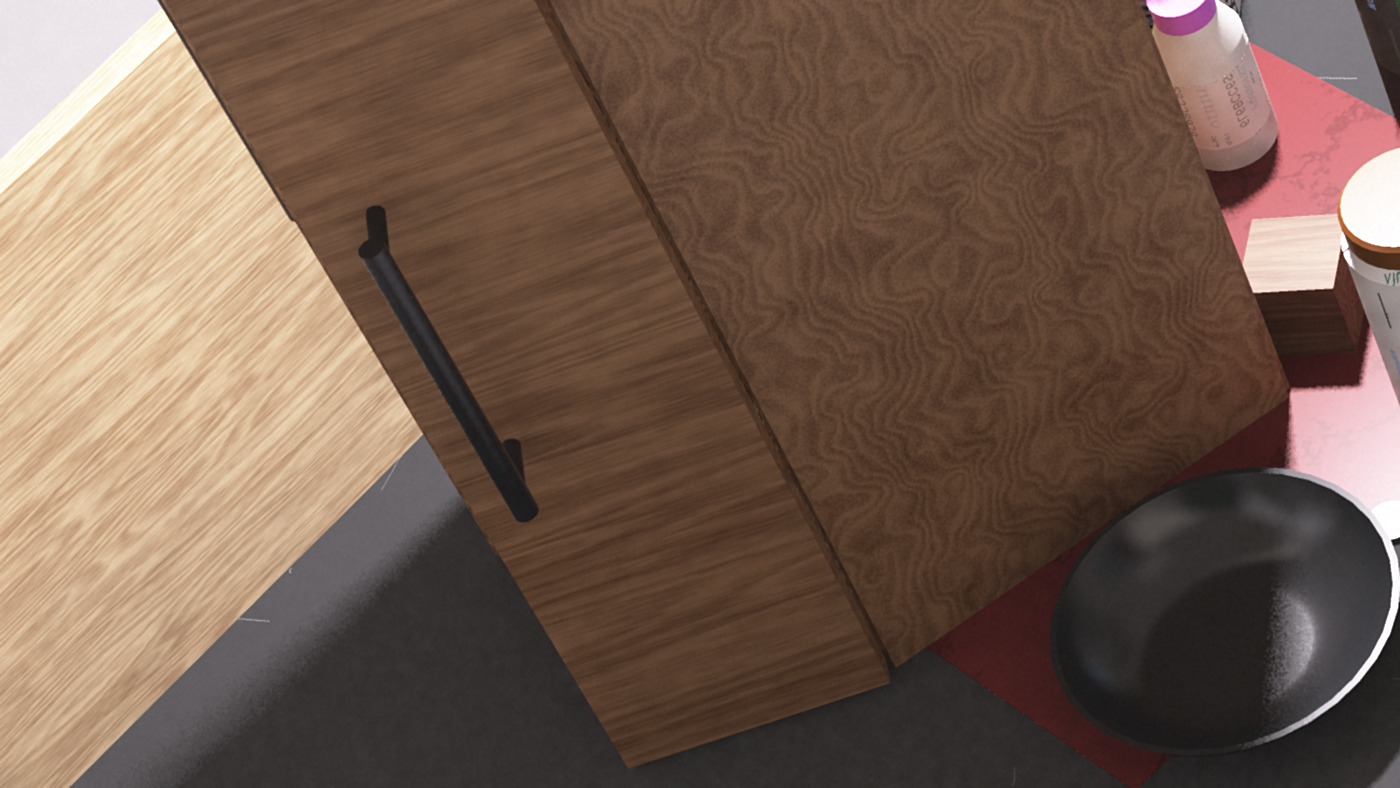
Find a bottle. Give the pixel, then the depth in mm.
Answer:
(1215, 81), 2142 mm

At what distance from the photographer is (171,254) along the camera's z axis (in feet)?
7.839

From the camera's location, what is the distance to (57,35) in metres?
4.094

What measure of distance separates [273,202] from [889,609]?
1.755ft

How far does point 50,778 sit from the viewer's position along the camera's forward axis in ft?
8.103

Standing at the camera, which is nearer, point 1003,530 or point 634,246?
point 634,246

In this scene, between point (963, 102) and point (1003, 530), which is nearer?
point (963, 102)

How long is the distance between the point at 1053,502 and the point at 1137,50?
232 millimetres

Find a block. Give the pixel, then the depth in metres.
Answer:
(1304, 284), 2.059 metres

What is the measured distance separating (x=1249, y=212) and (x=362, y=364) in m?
0.568

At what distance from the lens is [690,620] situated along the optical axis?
200.2 cm

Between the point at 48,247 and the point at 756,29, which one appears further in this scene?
the point at 48,247

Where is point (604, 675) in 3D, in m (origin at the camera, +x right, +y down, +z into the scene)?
(-0.042, 0.123, 2.021)

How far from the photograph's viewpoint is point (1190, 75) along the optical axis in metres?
2.138

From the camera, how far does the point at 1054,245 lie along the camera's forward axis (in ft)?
6.417

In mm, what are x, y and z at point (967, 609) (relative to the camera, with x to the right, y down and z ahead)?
(119, 96, 2057)

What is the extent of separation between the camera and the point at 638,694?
2.032 metres

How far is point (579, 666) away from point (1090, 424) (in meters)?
0.249

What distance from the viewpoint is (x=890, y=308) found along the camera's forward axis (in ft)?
6.335
